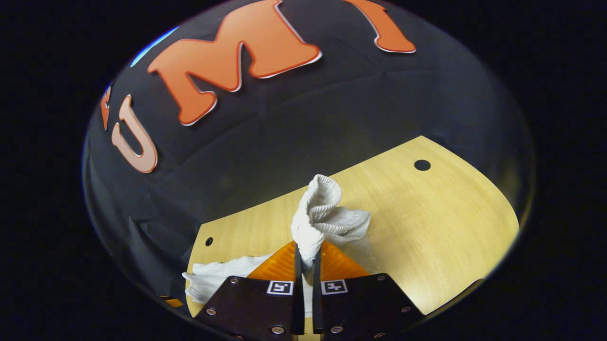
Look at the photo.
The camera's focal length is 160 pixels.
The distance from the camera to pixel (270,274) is 78 millimetres.
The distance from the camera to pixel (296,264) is 93 millimetres.
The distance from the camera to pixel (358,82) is 279 millimetres.
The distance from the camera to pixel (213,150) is 319 millimetres.
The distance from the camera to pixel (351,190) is 361 millimetres.
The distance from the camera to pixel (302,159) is 382 millimetres.
